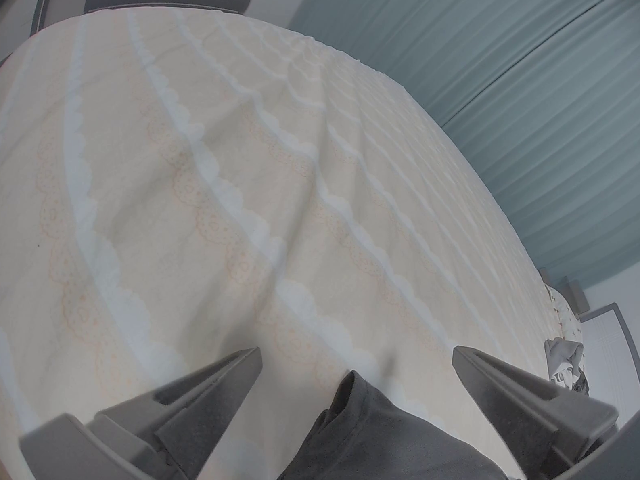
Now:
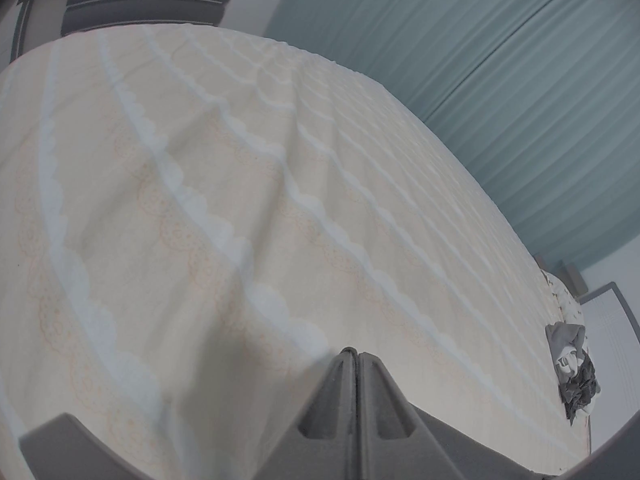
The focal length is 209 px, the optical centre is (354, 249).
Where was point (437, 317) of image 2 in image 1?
[447, 323]
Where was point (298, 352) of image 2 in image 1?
[325, 348]
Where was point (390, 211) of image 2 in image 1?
[410, 217]
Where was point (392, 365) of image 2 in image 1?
[406, 365]
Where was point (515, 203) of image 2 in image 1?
[525, 215]
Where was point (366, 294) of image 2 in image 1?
[386, 297]
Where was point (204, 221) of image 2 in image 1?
[241, 215]
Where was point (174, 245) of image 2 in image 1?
[210, 237]
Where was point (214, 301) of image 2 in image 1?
[250, 295]
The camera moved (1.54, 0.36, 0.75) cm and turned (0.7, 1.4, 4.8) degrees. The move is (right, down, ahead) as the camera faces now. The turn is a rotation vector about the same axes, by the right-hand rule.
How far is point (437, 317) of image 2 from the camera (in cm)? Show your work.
Same point in image 1: (447, 323)
Lens distortion: too large to triangulate
Depth by eye ≈ 18.8 cm
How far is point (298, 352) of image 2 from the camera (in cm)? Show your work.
Same point in image 1: (325, 348)
Lens distortion: too large to triangulate
Depth by eye ≈ 10.2 cm
